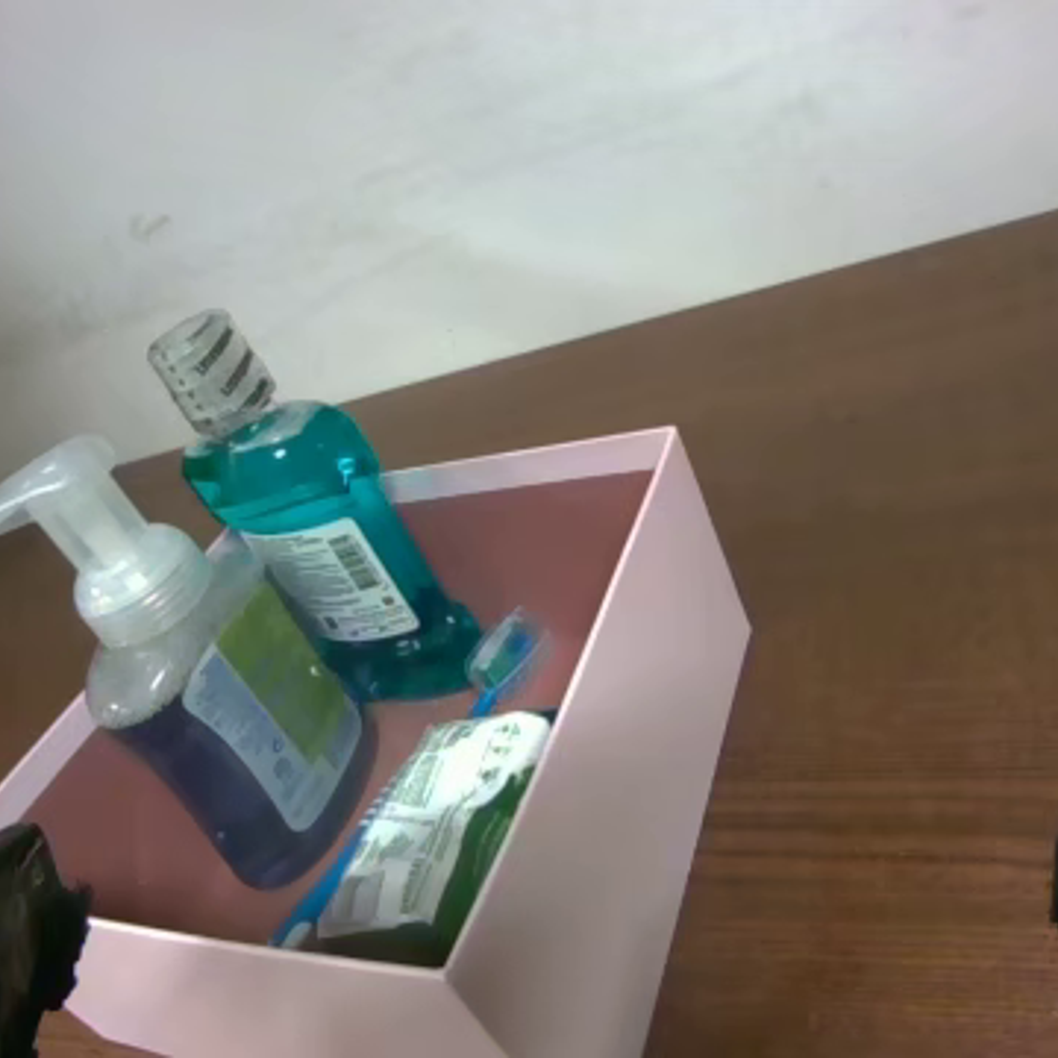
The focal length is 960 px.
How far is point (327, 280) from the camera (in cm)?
68.6
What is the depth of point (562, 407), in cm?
58.0
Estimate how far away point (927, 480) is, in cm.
38.9
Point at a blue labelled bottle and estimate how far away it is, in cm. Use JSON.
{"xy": [280, 468], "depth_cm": 33.4}
